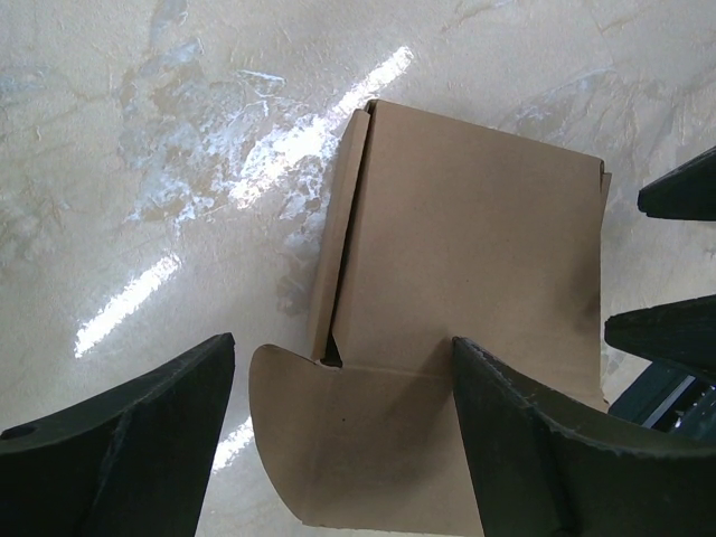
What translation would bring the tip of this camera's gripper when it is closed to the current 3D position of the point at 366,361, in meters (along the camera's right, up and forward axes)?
(0.009, -0.006, -0.001)

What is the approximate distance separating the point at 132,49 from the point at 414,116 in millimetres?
142

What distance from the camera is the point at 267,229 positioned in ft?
0.734

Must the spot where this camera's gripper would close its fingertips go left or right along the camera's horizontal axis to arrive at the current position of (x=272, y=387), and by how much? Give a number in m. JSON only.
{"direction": "left", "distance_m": 0.027}

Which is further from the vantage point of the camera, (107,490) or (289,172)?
(289,172)

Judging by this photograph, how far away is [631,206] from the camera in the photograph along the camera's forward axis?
0.855 feet

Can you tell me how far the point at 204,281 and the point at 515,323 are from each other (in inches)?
5.90

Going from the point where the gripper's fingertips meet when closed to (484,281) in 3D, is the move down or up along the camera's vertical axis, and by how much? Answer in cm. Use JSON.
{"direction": "up", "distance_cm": 2.1}

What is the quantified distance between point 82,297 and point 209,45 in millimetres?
138

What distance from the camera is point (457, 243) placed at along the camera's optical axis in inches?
6.40

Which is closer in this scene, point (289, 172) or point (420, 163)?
point (420, 163)

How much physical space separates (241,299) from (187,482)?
12.5cm

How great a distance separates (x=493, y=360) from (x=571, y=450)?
2.04 inches

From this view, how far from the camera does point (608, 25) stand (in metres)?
0.247

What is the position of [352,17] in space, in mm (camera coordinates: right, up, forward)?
(-6, 131, 222)

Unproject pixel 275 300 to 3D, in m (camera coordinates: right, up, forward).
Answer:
(-0.047, -0.015, 0.227)

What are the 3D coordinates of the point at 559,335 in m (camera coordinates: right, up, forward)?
(0.074, -0.024, 0.165)

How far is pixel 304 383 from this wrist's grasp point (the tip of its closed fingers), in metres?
0.019

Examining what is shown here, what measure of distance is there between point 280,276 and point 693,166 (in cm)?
18.2

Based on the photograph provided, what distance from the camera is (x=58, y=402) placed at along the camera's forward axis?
0.213 m

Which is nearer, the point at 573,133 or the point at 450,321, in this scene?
the point at 450,321

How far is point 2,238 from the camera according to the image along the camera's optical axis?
0.663 ft

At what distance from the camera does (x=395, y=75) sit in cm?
22.8

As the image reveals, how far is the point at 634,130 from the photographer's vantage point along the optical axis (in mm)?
256

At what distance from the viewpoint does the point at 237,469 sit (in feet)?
0.760

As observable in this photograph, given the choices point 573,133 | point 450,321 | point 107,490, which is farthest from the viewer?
point 573,133

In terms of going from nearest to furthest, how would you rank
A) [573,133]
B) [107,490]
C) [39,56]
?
[107,490] < [39,56] < [573,133]
